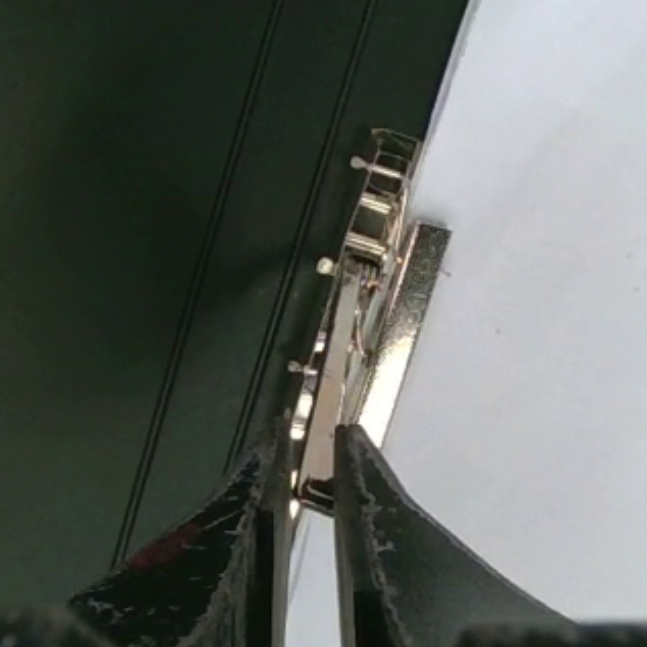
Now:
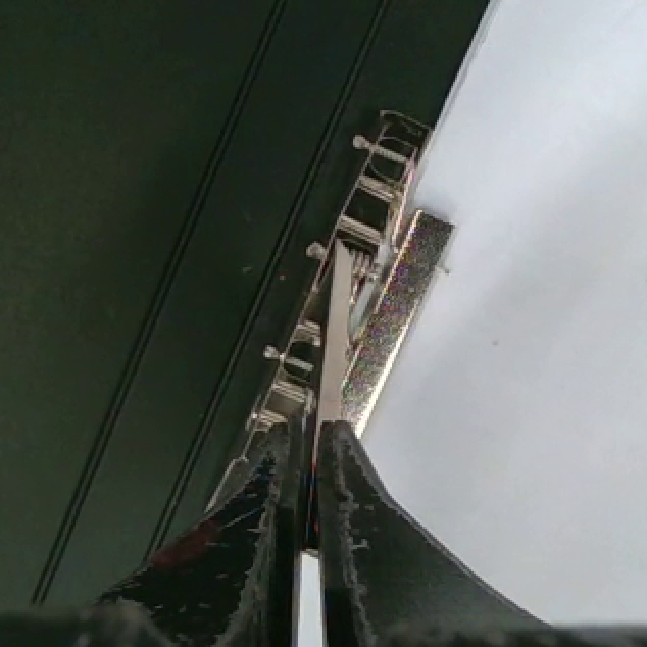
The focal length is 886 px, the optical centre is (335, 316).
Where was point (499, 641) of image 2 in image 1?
on the gripper
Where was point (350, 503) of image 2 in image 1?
on the gripper
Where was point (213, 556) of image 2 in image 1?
on the gripper
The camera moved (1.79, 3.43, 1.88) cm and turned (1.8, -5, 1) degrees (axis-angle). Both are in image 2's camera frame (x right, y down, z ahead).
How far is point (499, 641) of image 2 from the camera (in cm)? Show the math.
In image 1: it moves with the camera, so can't triangulate
Estimated depth ≈ 3.3 cm
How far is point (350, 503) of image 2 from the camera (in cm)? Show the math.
In image 1: it moves with the camera, so can't triangulate
Estimated depth ≈ 10.4 cm
